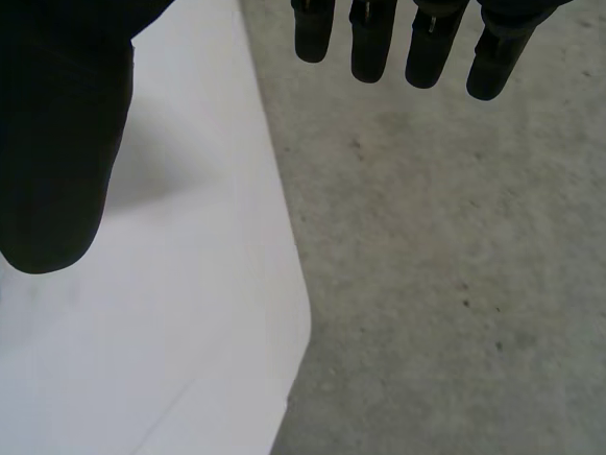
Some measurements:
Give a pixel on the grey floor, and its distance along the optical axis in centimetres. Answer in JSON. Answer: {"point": [465, 291], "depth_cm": 53.8}
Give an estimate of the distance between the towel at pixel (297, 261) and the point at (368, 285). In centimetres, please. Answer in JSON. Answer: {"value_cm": null}
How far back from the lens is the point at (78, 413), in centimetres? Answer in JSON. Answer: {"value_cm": 17.7}
